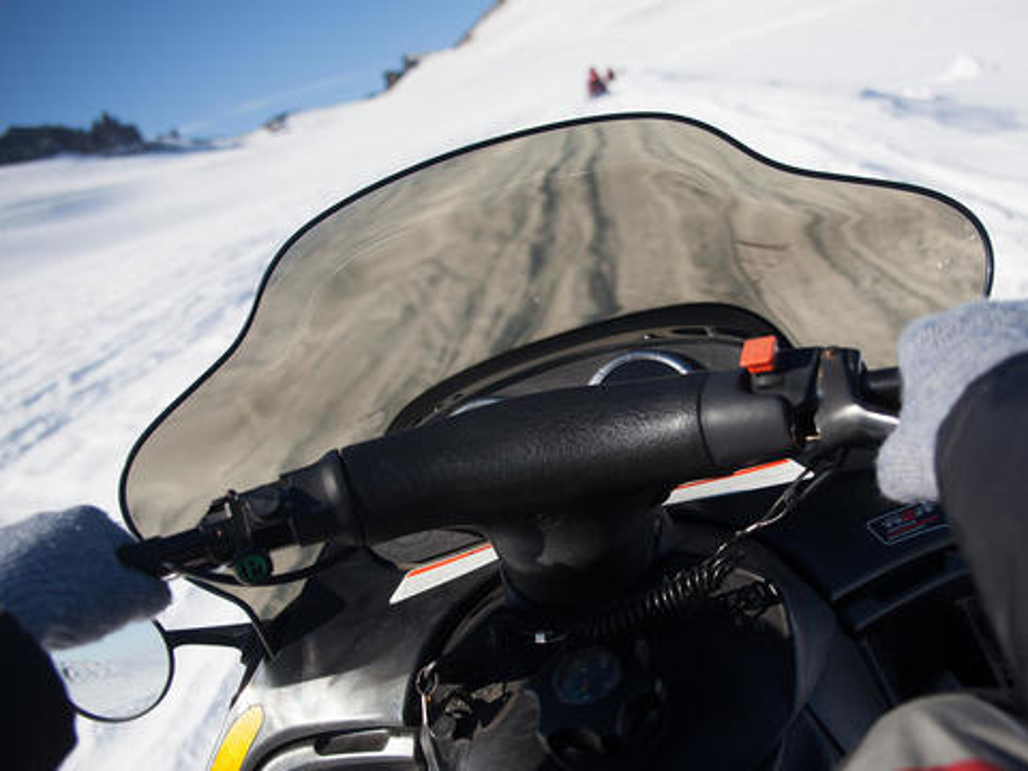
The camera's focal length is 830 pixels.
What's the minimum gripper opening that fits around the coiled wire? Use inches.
0.9 inches.
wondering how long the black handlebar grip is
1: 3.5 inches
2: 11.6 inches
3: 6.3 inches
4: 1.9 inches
2
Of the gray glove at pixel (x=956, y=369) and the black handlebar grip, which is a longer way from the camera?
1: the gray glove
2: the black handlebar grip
2
